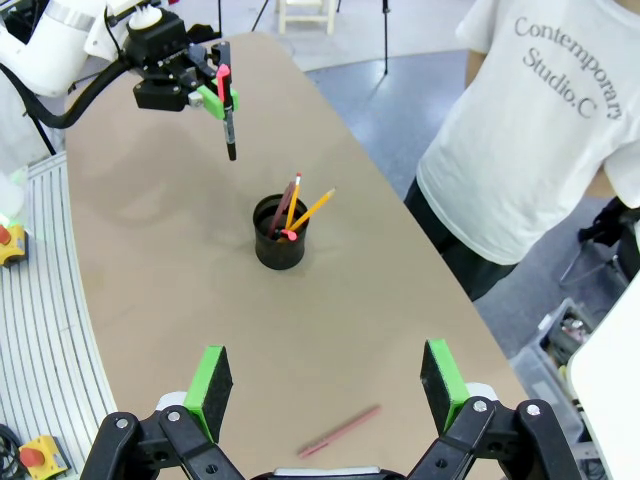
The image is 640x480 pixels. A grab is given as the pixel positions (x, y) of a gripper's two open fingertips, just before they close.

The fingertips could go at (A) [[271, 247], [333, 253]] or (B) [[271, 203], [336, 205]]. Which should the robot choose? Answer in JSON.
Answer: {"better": "B", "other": "slips"}

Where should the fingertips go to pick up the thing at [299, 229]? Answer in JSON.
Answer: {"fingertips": [[284, 186], [313, 223]]}

